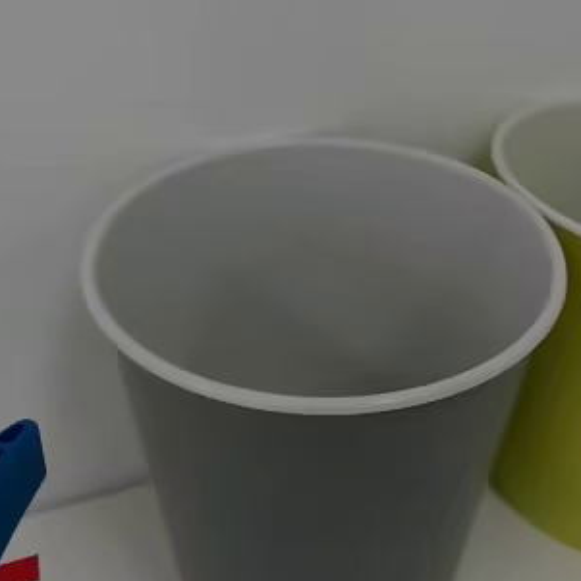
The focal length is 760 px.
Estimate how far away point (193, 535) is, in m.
0.340
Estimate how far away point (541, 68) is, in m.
0.467
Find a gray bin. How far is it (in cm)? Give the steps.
Position in the image: (280, 510)
Edges: (96, 318), (482, 469)
Size in pixels = √((482 − 96)² + (469 − 318)²) = 414 px
True size ≈ 17.4 cm
Depth = focal length × true size ÷ size in pixels = 760 × 17.4 ÷ 414 = 31.9 cm
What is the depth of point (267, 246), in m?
0.440
